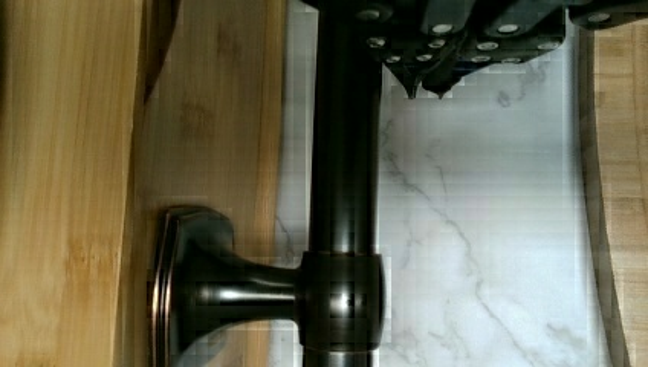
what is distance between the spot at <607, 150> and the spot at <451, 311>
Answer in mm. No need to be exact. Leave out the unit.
94
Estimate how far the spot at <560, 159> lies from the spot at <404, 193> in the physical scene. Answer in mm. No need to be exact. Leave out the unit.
69
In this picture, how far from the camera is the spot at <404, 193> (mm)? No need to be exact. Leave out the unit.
217
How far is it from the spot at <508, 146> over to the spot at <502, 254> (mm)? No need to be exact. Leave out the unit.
48
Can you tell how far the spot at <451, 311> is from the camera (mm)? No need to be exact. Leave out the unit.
207
